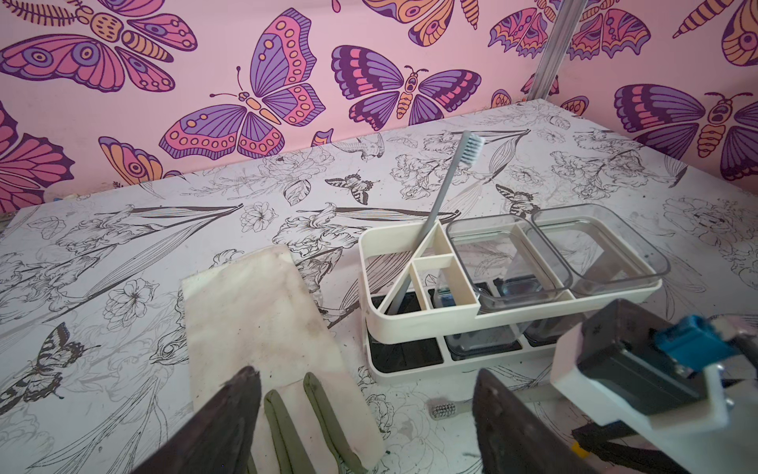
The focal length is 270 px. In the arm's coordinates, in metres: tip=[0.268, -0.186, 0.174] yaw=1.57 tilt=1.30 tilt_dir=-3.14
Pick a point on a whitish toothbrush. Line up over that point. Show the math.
Whitish toothbrush: pixel (472, 142)
Going straight down, the gripper lands at: (367, 466)
Offset right in the image ~ 0.075 m
Offset up in the image ~ 0.143 m
Image right, in the arm's axes = (cos(yaw), sin(yaw)) = (cos(1.57), sin(1.57)) = (0.001, 1.000)
Image up, in the arm's axes = (-sin(yaw), cos(yaw)) = (-1.000, 0.001)
Move = offset right * image right + offset up * image up = 0.075 * (0.001, 1.000) + 0.143 * (-1.000, 0.001) = (-0.143, 0.075) m
Goal = tip + move = (0.268, -0.186) + (-0.143, 0.075) = (0.125, -0.111) m
Distance to move = sqrt((-0.143)**2 + 0.075**2) = 0.161 m
Lined up before the move (within 0.02 m)? 0.161 >= 0.02, so no
